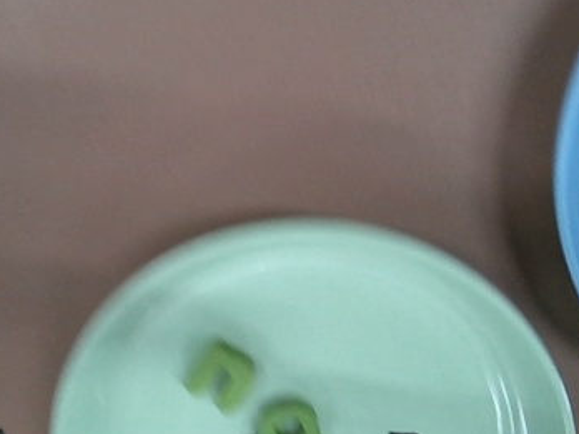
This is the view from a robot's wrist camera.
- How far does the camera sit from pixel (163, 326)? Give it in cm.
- Pixel (163, 326) sits about 24.9 centimeters away.
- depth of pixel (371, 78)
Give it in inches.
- It's 9.4 inches away.
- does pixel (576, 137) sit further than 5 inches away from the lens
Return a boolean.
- true
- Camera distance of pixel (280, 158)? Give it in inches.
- I'd estimate 9.7 inches.
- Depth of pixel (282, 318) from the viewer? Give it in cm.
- It's 25.2 centimeters away.
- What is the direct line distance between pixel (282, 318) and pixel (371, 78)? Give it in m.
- ~0.097 meters
